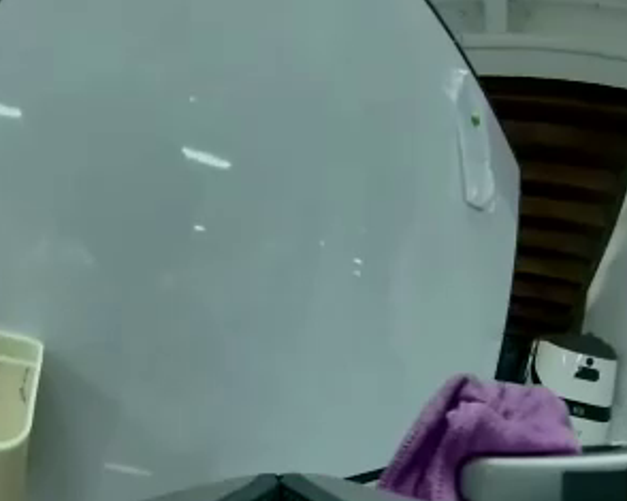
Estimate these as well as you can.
If I'm looking through this camera, how far away is the spot at (x=165, y=310)? Use inches.
Approximately 9.1 inches
Tell me the distance from the viewpoint to the spot at (x=372, y=346). Use inches.
Approximately 16.6 inches
As seen in the photo, which lies farther from the camera: the spot at (x=77, y=37) or the spot at (x=474, y=207)?
The spot at (x=474, y=207)
How far does the spot at (x=542, y=203) sit from the spot at (x=77, y=37)? Use inches.
Approximately 107.6 inches
